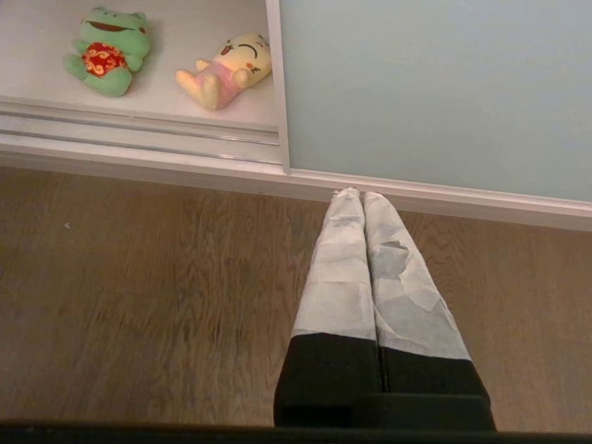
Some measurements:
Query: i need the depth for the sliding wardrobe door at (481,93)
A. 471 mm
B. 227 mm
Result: A. 471 mm
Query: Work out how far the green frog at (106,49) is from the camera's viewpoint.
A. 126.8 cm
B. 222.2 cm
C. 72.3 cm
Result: C. 72.3 cm
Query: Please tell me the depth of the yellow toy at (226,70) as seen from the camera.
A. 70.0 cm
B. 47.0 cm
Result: A. 70.0 cm
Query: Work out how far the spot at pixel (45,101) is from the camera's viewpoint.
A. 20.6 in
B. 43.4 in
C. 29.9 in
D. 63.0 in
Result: C. 29.9 in
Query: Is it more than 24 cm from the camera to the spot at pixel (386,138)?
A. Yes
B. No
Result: A. Yes
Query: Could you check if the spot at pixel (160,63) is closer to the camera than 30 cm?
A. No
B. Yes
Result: A. No
